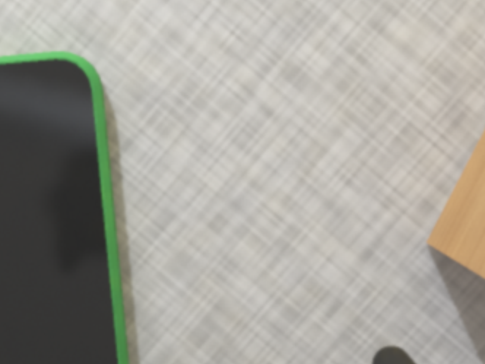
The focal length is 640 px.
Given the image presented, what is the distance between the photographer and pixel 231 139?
6.55 inches

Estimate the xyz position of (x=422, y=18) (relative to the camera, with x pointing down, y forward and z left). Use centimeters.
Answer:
(-4.2, 16.7, -4.5)

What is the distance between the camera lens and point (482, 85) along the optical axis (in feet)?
0.559

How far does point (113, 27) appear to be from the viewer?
160 millimetres

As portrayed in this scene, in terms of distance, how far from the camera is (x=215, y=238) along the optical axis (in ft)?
0.556

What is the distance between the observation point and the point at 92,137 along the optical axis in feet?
0.508

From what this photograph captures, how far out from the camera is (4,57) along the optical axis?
15.1 cm

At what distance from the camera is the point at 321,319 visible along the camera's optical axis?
0.575 feet

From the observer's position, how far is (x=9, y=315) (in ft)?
0.521

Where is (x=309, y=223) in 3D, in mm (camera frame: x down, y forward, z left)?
(11, 171, -17)

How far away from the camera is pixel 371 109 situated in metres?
0.169

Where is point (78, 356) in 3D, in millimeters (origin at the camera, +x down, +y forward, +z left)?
(45, 162, 42)
